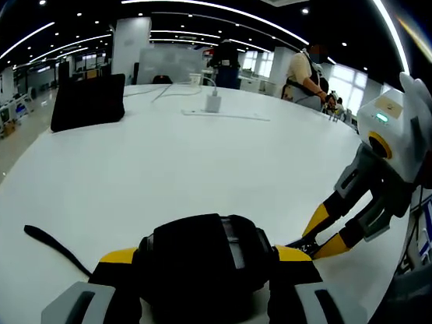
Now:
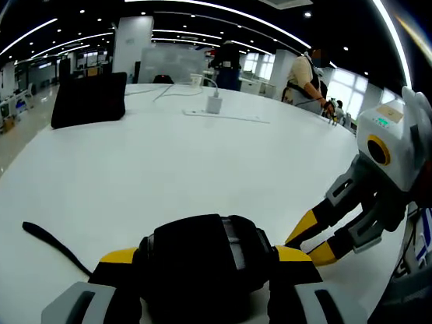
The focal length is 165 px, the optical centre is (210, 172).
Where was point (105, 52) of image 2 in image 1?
[104, 54]
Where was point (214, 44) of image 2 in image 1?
[212, 43]
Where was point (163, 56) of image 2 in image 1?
[161, 56]
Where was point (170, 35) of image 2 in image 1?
[169, 35]
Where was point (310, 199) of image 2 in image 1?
[311, 196]
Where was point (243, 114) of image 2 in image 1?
[243, 113]
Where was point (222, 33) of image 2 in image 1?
[220, 32]
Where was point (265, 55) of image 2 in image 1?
[264, 53]
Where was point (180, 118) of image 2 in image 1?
[180, 118]
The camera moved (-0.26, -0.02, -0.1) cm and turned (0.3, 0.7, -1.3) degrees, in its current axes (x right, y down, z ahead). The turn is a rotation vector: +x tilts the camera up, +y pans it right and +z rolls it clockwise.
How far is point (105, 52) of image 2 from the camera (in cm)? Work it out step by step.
In image 1: (104, 54)
Lens distortion: too large to triangulate
Depth by eye ≈ 316.5 cm
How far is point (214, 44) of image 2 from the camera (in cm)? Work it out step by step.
In image 1: (212, 43)
Lens distortion: too large to triangulate
Depth by eye ≈ 475.7 cm
